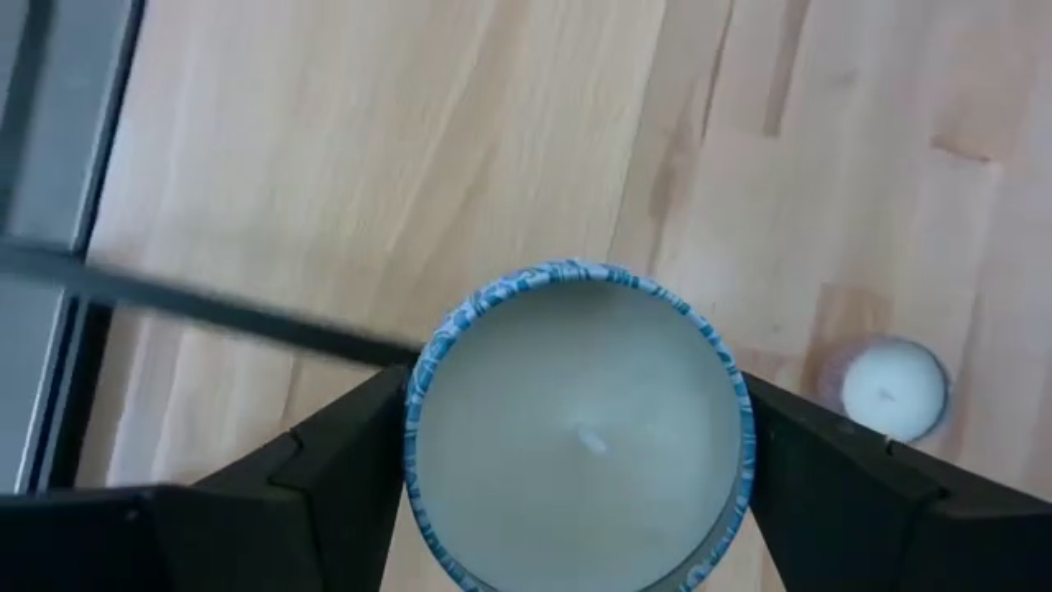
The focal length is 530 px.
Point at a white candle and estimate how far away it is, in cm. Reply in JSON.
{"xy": [893, 392], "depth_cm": 28.2}
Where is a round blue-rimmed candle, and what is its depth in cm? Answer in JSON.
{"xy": [582, 436], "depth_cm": 8.5}
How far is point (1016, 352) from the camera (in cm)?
30.8
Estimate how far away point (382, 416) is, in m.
0.084
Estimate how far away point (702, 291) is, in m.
0.324
